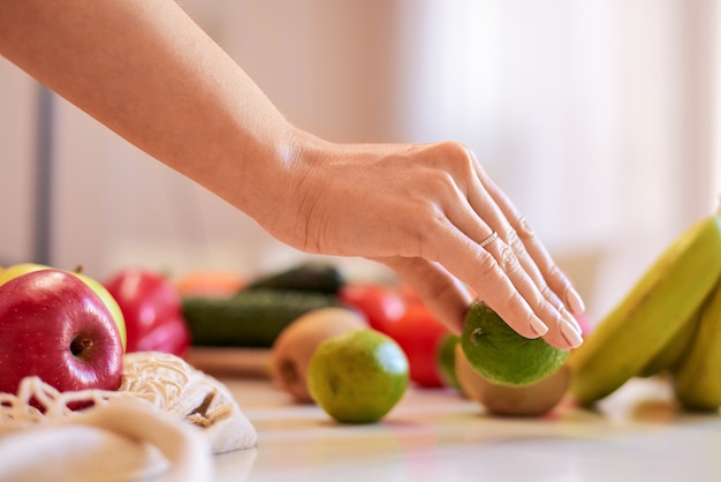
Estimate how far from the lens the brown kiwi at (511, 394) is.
0.725 m

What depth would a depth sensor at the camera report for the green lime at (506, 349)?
0.646 m

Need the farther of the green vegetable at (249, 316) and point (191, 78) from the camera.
the green vegetable at (249, 316)

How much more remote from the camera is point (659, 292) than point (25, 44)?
0.143 m

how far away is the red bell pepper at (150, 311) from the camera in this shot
0.865 m

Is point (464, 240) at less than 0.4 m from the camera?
no

